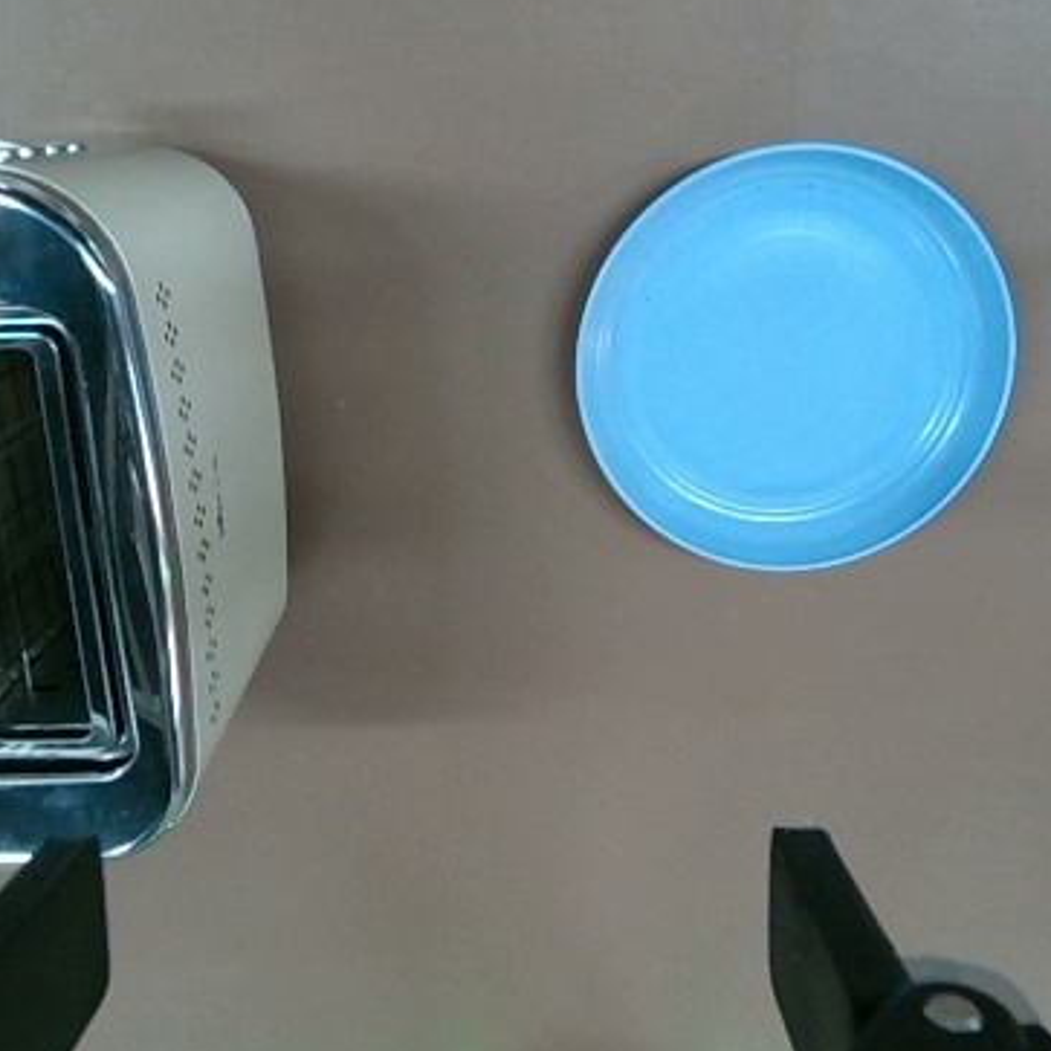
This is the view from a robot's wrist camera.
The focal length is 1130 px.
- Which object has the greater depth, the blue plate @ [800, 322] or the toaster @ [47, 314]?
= blue plate
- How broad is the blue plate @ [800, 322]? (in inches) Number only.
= 7.9
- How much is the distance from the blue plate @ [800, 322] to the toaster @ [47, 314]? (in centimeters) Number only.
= 32.8
